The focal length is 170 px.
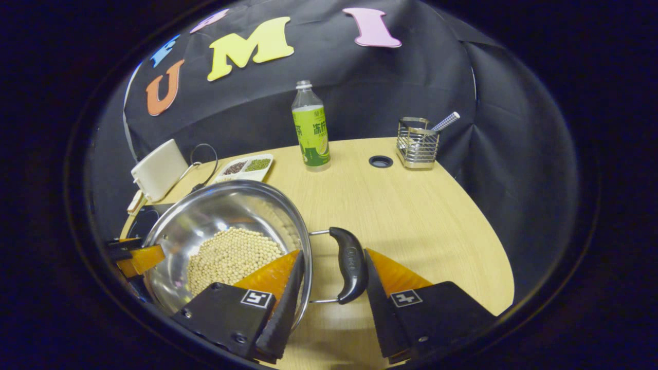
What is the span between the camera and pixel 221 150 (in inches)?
23.06

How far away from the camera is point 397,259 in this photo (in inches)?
6.95

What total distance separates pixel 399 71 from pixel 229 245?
2.423 ft

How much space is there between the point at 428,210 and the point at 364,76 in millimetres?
527

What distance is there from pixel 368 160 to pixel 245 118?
0.488m

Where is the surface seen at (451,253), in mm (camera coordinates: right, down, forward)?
(163, 98, 163)

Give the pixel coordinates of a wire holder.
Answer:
(417, 146)

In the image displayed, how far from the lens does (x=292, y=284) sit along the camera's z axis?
0.089m

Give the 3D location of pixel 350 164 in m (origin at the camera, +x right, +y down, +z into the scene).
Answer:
(0.044, -0.062, 0.369)

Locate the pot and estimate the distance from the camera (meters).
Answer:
(221,210), 0.231 meters

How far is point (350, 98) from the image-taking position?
19.67 inches

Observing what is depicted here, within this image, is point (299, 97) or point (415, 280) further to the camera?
point (299, 97)

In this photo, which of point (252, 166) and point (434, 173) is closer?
point (434, 173)

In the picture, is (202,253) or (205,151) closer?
(202,253)

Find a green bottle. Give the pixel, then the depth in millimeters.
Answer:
(311, 133), 297 millimeters

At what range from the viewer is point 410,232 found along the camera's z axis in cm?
20.6

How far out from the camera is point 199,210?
21.6cm

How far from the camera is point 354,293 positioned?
3.73 inches

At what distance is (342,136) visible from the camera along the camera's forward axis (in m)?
0.599

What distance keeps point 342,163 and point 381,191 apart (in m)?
0.132
